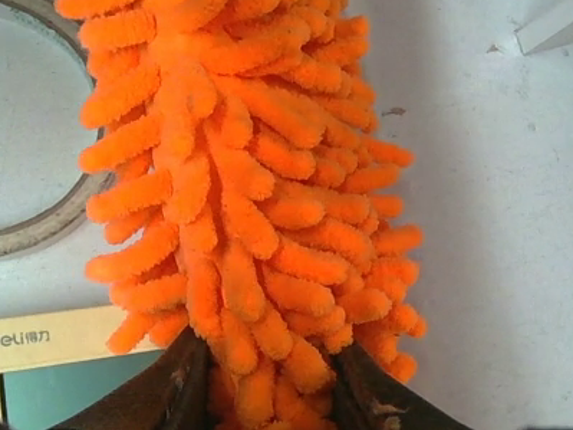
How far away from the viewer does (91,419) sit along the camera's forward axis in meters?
0.080

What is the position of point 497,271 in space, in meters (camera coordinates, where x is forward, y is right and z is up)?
(0.243, 0.090, -0.024)

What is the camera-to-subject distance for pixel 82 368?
0.559ft

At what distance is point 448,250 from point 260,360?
0.448ft

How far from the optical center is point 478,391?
228mm

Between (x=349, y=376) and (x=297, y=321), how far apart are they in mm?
23

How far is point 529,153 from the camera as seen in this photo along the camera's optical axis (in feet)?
0.855

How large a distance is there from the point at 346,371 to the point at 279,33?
0.258 feet

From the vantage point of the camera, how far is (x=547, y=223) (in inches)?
10.09

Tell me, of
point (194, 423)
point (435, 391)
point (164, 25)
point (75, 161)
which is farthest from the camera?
point (435, 391)

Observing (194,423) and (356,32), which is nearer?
(194,423)

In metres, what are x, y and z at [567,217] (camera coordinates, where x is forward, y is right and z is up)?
(0.260, 0.128, -0.002)

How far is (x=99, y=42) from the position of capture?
13.2cm

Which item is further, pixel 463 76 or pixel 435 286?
pixel 463 76

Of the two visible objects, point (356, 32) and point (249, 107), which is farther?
point (356, 32)

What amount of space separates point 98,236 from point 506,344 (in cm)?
17.0

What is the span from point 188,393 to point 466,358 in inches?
6.34

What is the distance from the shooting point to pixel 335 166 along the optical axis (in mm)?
141

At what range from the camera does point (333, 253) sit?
0.136 m

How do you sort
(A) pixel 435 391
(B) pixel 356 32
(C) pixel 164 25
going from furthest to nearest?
(A) pixel 435 391 → (B) pixel 356 32 → (C) pixel 164 25

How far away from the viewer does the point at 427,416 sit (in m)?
0.085

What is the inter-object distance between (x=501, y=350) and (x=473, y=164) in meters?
0.080

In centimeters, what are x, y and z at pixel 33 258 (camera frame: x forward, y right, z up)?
(18.6, -8.4, -1.4)
